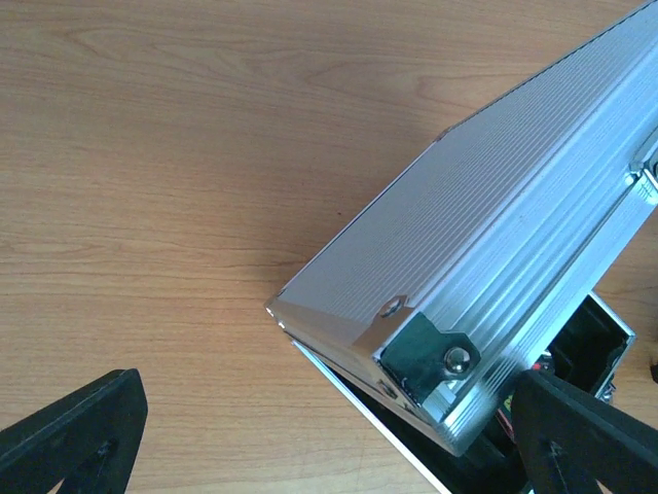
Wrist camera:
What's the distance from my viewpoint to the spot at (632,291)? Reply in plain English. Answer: Estimated at 14.7 in.
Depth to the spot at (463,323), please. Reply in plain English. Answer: 3.6 in or so.
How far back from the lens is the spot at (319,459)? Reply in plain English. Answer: The camera is 11.9 in from the spot at (319,459).
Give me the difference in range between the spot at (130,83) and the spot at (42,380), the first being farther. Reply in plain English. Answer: Around 2.1 in deeper.
